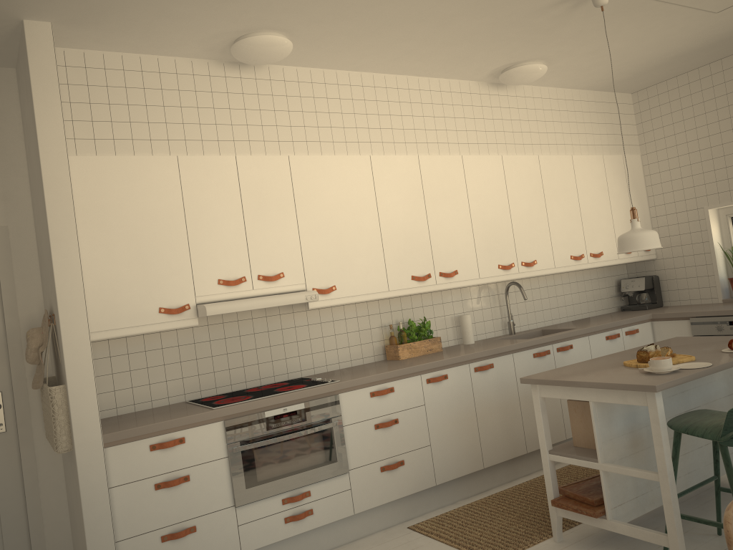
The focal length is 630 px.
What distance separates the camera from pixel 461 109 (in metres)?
4.72

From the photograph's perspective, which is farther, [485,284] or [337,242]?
[485,284]

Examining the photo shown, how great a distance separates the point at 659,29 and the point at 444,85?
4.82 feet

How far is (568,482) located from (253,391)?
2144 millimetres

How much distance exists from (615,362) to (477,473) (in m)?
1.31

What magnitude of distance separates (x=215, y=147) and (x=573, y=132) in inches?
123

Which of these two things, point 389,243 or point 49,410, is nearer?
point 49,410

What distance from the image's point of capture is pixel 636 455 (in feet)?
10.4

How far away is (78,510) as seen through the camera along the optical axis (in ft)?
9.84

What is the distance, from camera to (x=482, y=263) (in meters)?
4.66

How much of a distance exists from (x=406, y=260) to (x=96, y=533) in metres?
2.42

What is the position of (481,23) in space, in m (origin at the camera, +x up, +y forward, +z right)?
(1.45, 3.74, 0.68)

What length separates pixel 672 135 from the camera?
18.2 ft

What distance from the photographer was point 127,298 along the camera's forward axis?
3.33m

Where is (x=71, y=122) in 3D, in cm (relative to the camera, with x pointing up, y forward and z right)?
(77, 329, -153)

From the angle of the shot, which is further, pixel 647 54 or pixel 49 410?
pixel 647 54

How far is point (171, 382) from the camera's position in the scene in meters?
3.73

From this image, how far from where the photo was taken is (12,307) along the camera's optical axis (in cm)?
334

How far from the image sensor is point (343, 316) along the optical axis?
4.38 metres

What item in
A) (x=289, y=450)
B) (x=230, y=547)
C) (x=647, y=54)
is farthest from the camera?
(x=647, y=54)

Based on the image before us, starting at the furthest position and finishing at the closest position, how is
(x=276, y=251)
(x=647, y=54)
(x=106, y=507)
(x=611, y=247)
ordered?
(x=611, y=247)
(x=647, y=54)
(x=276, y=251)
(x=106, y=507)

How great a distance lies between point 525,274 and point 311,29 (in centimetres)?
246

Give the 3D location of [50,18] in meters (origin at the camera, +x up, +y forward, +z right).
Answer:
(1.18, 2.99, -1.49)
